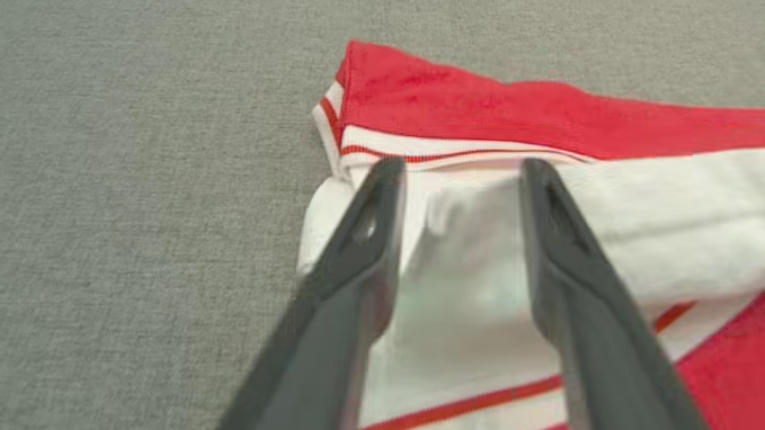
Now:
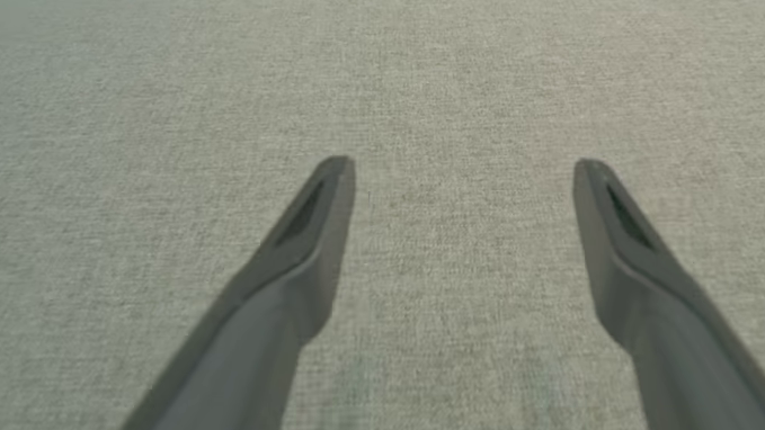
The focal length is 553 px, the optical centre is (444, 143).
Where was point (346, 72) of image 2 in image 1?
[357, 10]
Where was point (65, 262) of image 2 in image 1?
[134, 130]
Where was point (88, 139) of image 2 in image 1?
[140, 44]
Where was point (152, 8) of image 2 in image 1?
out of view
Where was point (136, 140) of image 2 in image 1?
[182, 48]
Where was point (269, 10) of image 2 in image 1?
out of view
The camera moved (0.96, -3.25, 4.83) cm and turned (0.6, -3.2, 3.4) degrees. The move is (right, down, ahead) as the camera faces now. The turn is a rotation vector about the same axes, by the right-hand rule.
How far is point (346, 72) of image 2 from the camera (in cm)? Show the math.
Match in image 1: (357, 10)
Lens distortion: small
Corrected for the turn = (357, 10) rotated by (-0.6, 3.2, -3.4) degrees = (381, 22)
Disparity in y = 22 - 72 = -50 px
Pixels from centre = 22 - 143 = -121 px
Depth = (focal length * move down - pixels from centre * move ahead) / disparity = (553 * (-3.25) - (-121) * 4.83) / (-50) = (-1797.25 - (-584.43)) / (-50) = -1212.82 / (-50) = 24.3 cm
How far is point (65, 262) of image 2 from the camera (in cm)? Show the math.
Match in image 1: (134, 130)
Lens distortion: too large to triangulate
Estimated depth: about 16.5 cm
